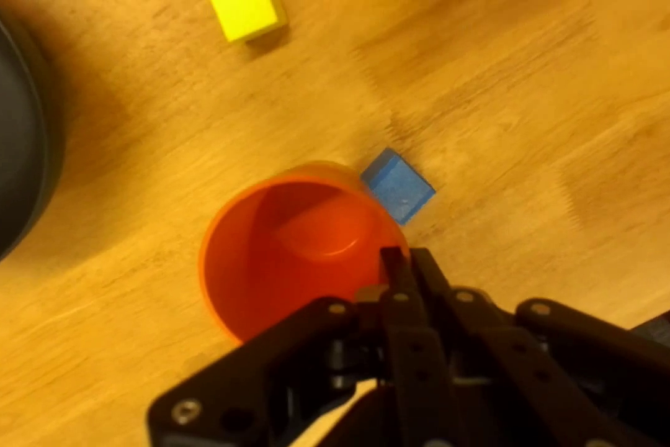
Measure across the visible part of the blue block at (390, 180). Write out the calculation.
True size ≈ 4.0 cm
Opposite edges: (372, 162), (419, 209)
Apparent size = √((419 - 372)² + (209 - 162)²) = 66 px
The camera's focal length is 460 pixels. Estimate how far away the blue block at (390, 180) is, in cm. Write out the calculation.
Depth = focal length · true size / apparent size = 460 · 4.0 / 66 = 27.9 cm
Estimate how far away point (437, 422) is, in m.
0.074
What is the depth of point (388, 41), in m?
0.263
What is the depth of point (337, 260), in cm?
25.3
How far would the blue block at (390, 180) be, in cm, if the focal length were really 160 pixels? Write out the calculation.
Depth = focal length · true size / apparent size = 160 · 4.0 / 66 = 9.7 cm
